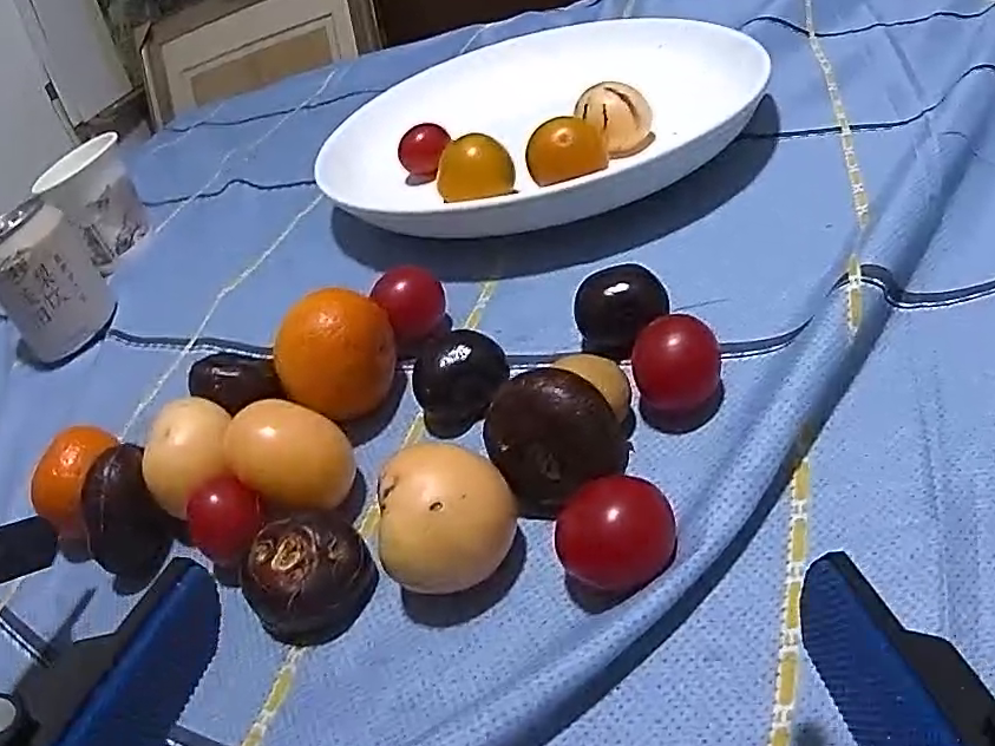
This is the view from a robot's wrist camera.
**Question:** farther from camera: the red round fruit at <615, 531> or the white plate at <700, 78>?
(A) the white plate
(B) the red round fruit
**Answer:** A

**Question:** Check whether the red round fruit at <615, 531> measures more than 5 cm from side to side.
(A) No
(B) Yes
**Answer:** A

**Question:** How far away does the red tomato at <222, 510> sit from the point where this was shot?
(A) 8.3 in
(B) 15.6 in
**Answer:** A

